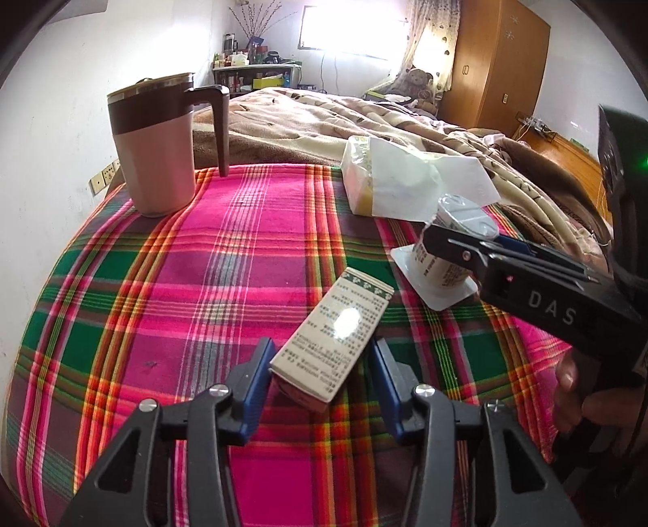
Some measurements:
Pixel (x=180, y=190) lies at roughly 202 millimeters from the camera.
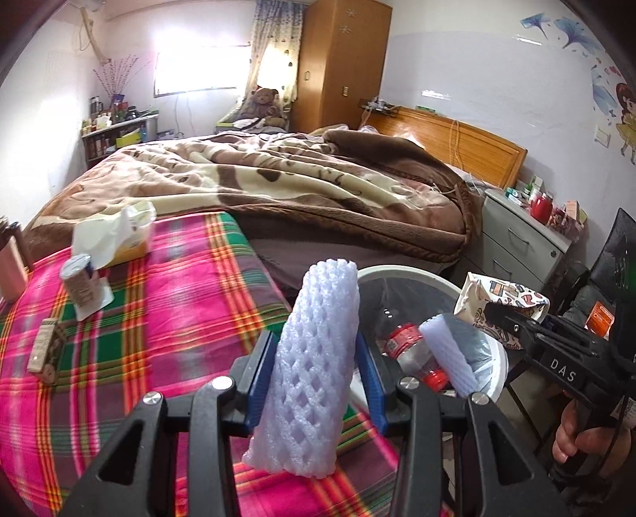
Pixel (x=347, y=444) lies at roughly 157 millimeters from the camera.
